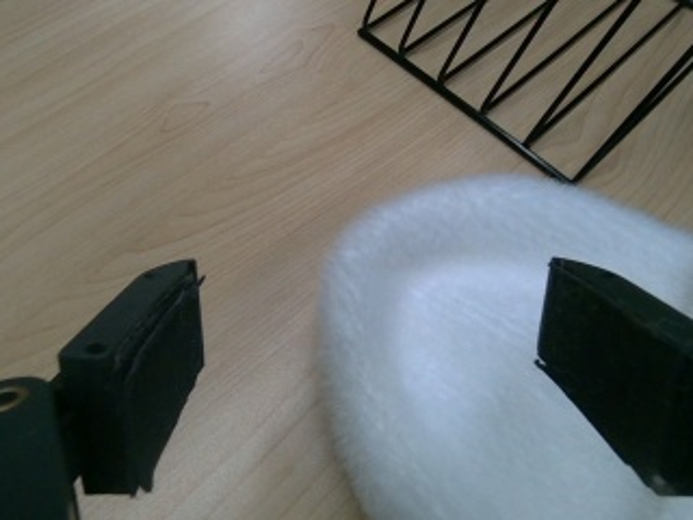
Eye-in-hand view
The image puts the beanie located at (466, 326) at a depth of 206 mm.
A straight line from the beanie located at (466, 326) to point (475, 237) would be 44 mm long.
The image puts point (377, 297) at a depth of 213 mm.
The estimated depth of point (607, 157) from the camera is 267 mm.
